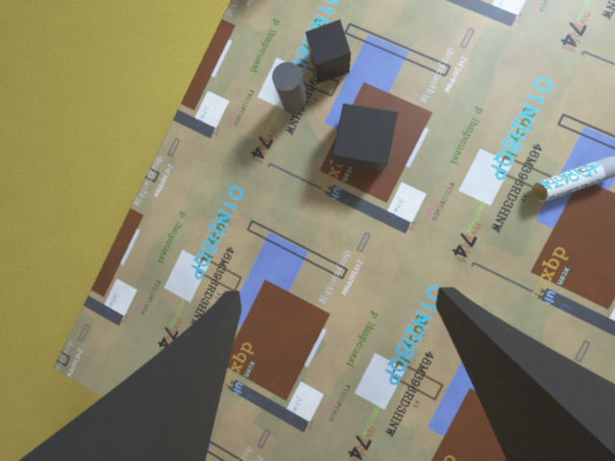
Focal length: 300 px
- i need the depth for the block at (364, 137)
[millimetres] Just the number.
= 263
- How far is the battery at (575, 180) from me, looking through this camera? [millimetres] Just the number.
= 260
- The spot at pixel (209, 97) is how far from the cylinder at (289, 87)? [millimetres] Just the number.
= 105
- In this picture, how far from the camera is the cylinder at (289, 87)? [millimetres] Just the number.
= 254
